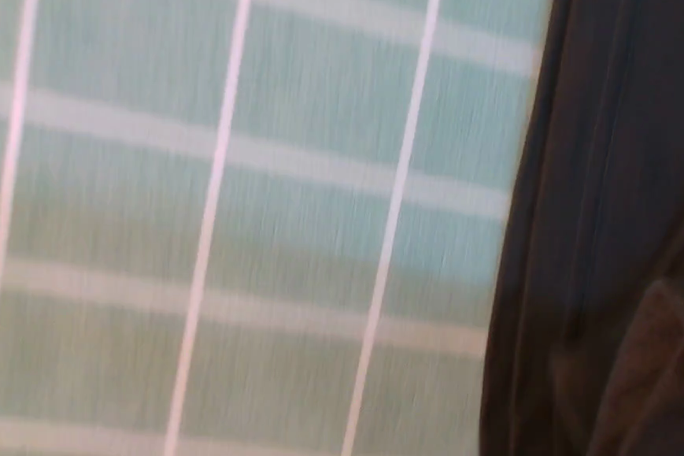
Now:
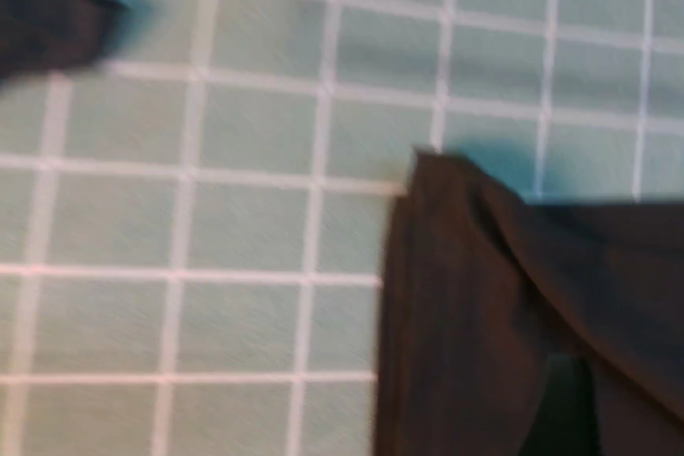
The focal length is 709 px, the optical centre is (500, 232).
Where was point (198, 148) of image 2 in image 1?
out of view
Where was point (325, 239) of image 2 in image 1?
out of view
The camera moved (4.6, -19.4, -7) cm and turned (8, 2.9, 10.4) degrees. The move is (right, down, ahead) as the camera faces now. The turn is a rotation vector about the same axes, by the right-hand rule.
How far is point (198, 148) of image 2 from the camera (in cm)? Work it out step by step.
Same point in image 1: out of view, so can't triangulate
Depth ≈ 26.2 cm
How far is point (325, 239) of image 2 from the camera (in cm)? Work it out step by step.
Same point in image 1: out of view, so can't triangulate
Depth ≈ 27.5 cm
